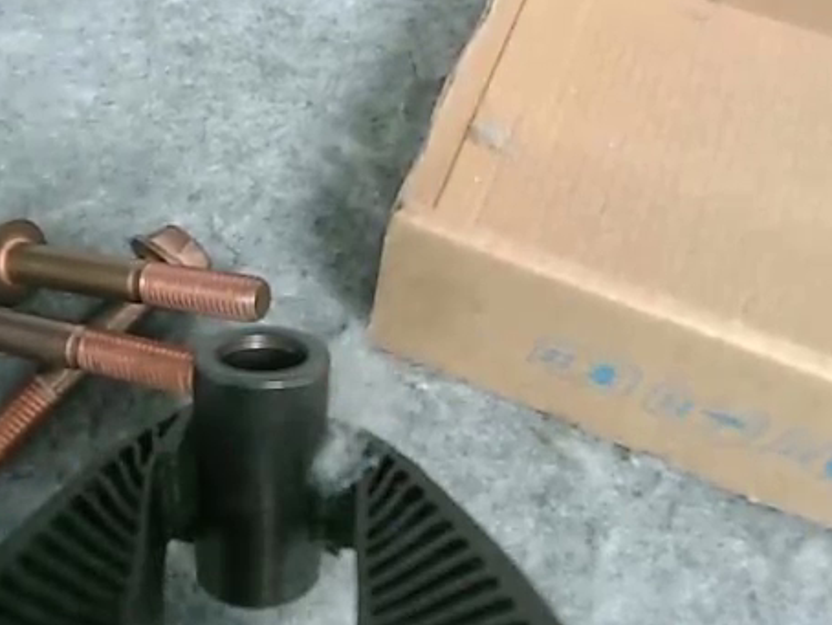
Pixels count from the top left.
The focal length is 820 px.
Query: How wide is the upright black sleeve seen at <261, 387> where the fingers would close on it? No need to be exact.
Result: Approx. 17 mm
Query: Length of the upright black sleeve seen at <261, 387> (longest side)? No need to be exact.
Result: Approx. 40 mm
